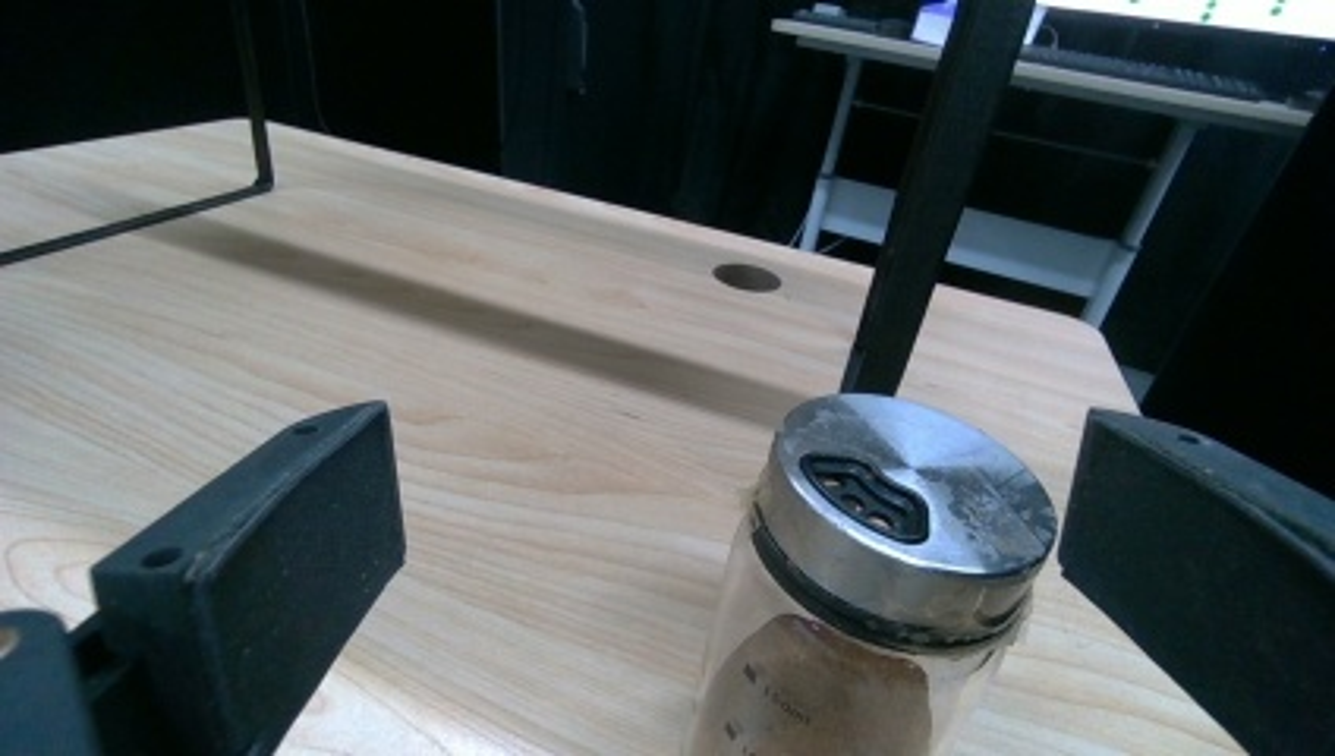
A grasp on the silver lid requires a jaw opening of about 5.0 cm.
By my estimate, the silver lid is 12.3 cm from the camera.
